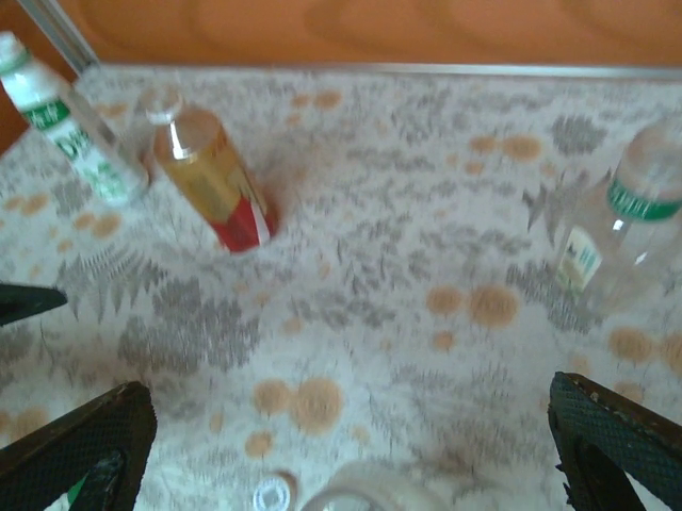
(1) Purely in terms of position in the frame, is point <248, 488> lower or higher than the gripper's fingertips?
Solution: lower
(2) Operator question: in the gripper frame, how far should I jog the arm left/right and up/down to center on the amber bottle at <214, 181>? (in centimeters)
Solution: left: 11.4 cm, down: 3.0 cm
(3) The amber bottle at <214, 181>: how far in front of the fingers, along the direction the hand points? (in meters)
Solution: 0.278 m
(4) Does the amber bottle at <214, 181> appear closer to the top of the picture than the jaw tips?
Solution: yes
